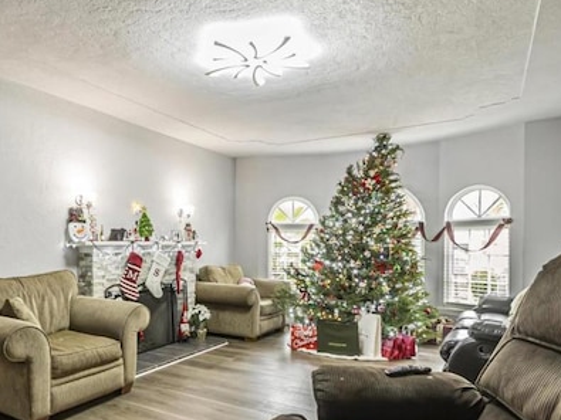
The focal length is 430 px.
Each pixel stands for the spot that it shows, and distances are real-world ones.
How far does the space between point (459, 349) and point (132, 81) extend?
3082mm

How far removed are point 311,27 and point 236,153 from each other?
3.96 m

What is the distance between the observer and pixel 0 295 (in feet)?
9.55

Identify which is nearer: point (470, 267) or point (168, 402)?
point (168, 402)

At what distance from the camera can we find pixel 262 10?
8.23 feet

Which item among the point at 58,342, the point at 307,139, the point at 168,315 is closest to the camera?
the point at 58,342

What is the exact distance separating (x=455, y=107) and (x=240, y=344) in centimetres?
338

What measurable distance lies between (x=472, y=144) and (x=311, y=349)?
3212 mm

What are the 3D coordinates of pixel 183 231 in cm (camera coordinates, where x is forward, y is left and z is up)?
(557, 130, -30)

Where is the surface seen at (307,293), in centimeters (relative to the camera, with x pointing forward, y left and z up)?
(499, -28, -96)

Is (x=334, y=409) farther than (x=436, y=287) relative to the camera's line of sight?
No

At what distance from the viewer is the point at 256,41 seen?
9.47 ft

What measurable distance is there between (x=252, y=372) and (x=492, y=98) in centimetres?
335

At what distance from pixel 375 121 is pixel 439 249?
80.0 inches

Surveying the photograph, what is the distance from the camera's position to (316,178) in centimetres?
664

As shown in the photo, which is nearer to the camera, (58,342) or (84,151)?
(58,342)

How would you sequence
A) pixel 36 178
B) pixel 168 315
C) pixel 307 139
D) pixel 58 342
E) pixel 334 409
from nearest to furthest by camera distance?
1. pixel 334 409
2. pixel 58 342
3. pixel 36 178
4. pixel 168 315
5. pixel 307 139

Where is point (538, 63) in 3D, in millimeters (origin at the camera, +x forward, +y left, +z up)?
(3557, -1857, 1065)

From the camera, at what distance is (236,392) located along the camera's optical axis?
3.34m

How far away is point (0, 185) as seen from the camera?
3.20 meters

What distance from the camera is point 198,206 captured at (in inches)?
235

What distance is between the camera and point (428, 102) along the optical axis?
4.38 meters

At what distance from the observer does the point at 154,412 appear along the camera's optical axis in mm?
2841
